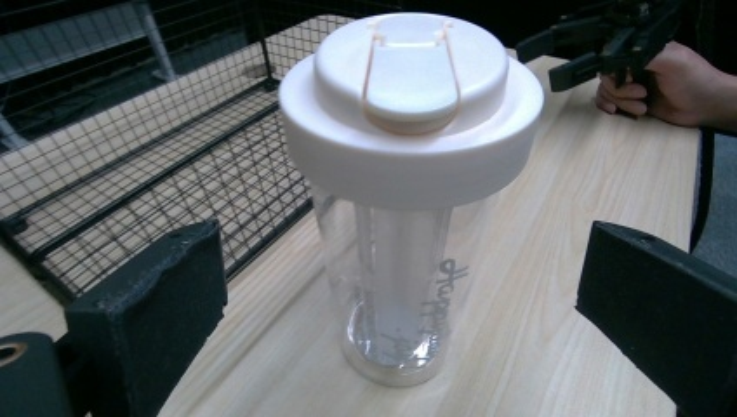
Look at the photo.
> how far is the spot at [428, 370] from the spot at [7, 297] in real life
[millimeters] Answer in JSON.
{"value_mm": 298}
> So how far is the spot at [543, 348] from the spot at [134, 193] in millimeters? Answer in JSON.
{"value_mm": 245}
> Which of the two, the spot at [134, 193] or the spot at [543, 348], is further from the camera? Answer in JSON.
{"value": "spot at [543, 348]"}
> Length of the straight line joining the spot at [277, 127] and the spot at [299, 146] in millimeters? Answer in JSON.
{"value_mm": 331}
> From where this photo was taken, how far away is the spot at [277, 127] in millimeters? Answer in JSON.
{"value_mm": 423}
